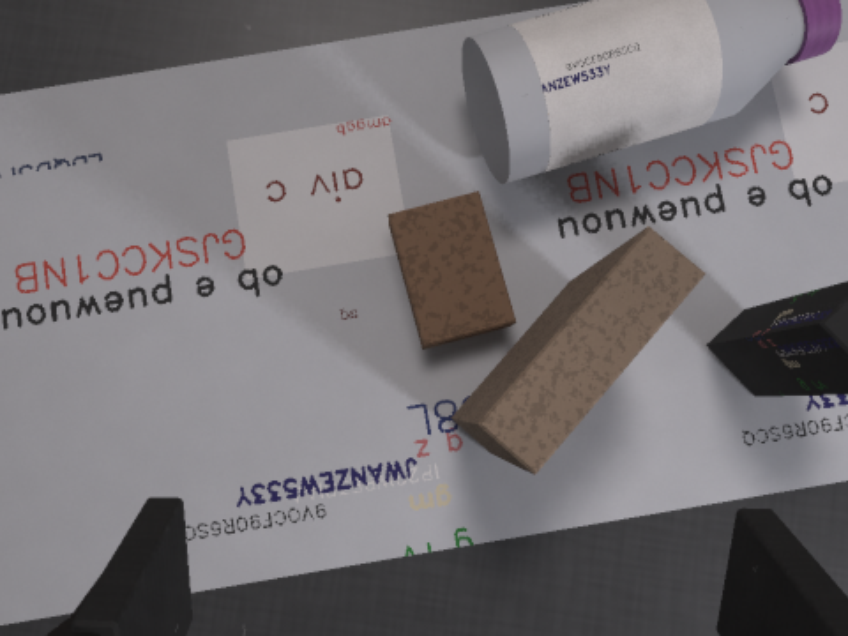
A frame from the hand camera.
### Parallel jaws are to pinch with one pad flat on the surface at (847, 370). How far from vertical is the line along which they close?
90°

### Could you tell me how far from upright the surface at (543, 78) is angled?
82°

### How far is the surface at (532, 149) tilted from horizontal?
58°

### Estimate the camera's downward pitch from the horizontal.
83°

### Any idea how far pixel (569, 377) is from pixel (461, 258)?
94 millimeters

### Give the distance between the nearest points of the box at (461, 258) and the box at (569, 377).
6 millimeters

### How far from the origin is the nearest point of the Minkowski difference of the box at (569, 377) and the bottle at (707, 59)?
40 millimeters

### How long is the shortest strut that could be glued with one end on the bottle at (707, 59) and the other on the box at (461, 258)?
9 millimeters

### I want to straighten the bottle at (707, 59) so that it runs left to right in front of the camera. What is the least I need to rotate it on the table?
17°

